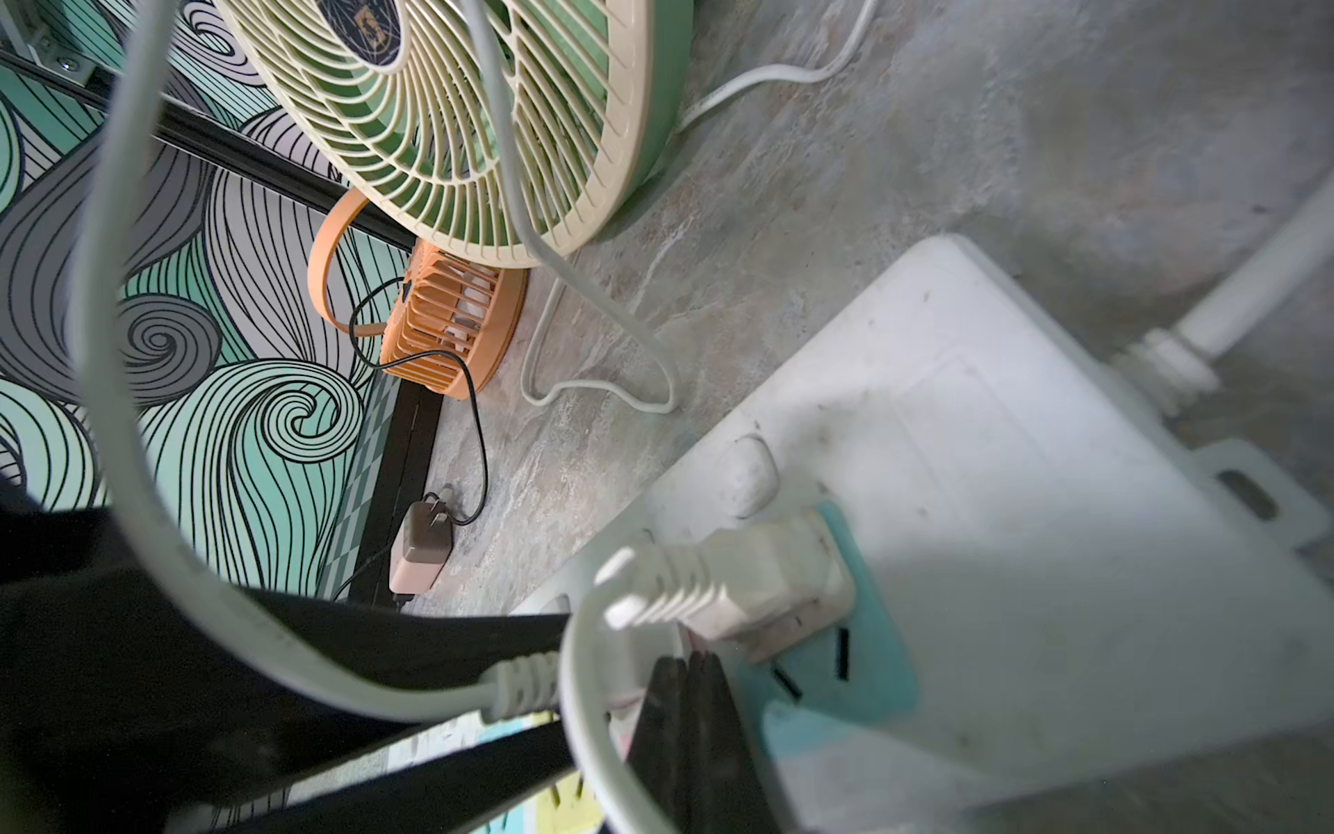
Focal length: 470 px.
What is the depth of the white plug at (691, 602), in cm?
9.3
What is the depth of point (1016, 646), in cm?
7.4
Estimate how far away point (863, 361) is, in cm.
10.2
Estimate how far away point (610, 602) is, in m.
0.086
